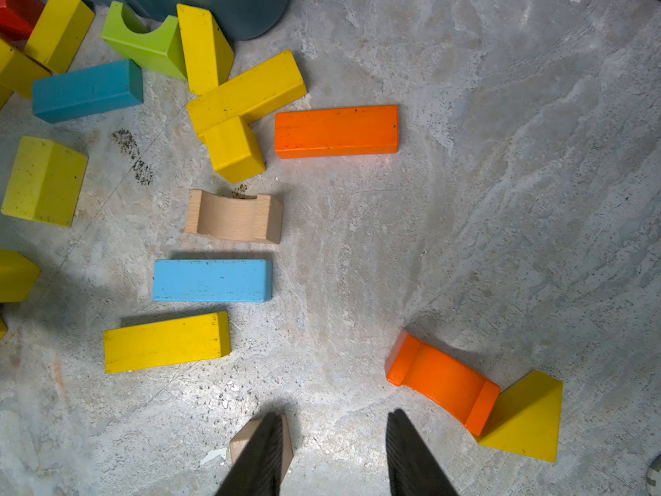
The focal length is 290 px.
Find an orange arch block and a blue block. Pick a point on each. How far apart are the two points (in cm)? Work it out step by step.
Orange arch block: at (420, 367), depth ≈ 19.0 cm
Blue block: at (188, 280), depth ≈ 21.4 cm
Offset in the image plane ≈ 17.0 cm
Depth offset = 21.4 - 19.0 = 2.4 cm
Distance = √(offset in the image plane² + depth offset²) = √(17.0² + 2.4²) = 17.2 cm
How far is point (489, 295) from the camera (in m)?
0.204
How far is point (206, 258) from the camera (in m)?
0.230
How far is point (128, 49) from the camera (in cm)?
23.2
